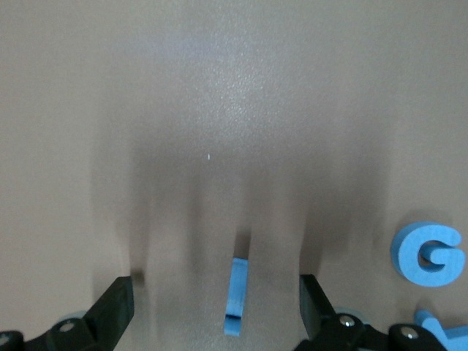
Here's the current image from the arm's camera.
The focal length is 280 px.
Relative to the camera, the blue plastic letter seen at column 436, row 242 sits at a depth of 14.3 centimeters.
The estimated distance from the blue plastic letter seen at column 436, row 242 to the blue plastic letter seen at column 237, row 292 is 10.5 centimeters.
